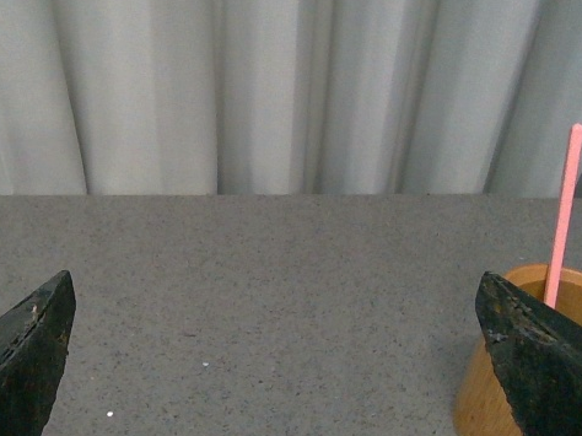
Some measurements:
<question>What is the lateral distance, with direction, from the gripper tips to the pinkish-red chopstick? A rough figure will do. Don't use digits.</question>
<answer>Twenty-two centimetres right</answer>
